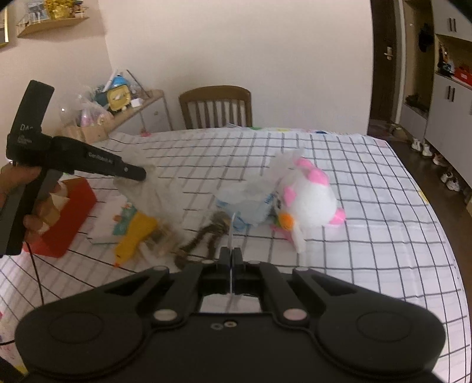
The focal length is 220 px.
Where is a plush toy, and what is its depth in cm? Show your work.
Position in the image: (305, 201)
Edges: (278, 220), (330, 185)
Size in the image = √((330 - 278)² + (220 - 185)²) = 63 px
Real size ≈ 8.3 cm
Depth = focal length · real size / size in the image = 220 · 8.3 / 63 = 29.0 cm
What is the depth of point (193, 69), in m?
1.127
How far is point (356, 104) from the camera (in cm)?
108.9
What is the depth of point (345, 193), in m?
0.368
